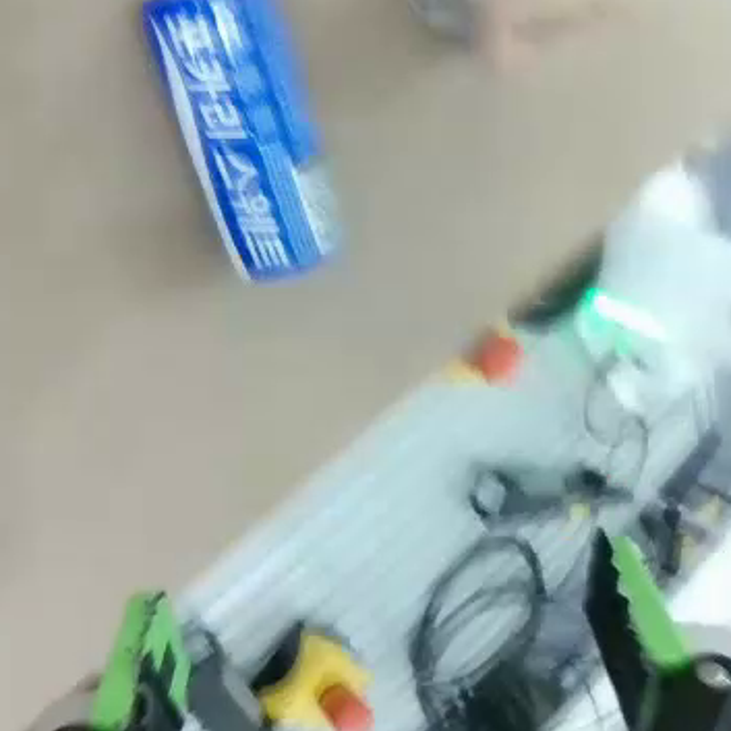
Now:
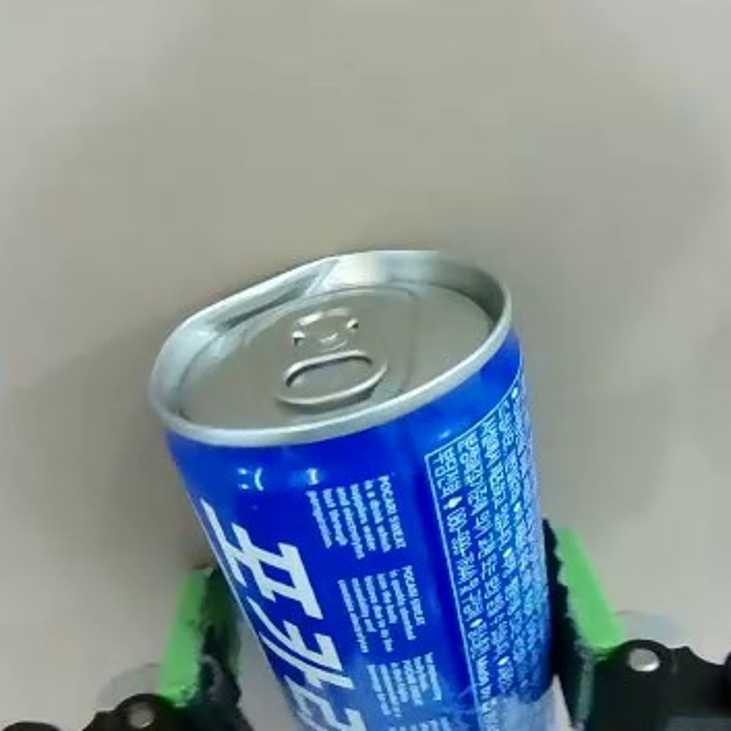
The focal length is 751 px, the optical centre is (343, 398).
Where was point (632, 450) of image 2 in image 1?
[315, 70]
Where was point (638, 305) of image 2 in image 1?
[303, 2]
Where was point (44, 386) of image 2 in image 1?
[71, 29]
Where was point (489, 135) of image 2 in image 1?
out of view
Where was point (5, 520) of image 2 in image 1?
[43, 99]
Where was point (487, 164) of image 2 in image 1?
out of view
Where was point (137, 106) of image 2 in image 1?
out of view
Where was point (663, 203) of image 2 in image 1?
out of view
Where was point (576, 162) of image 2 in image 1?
out of view
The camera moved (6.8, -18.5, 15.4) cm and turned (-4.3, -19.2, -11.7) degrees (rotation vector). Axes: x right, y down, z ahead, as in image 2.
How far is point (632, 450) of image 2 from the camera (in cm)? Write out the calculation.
Same point in image 1: (315, 70)
Lens distortion: too large to triangulate
Depth by eye ≈ 15.8 cm
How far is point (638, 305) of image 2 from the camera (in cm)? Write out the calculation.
Same point in image 1: (303, 2)
Lens distortion: too large to triangulate
Depth by eye ≈ 14.0 cm
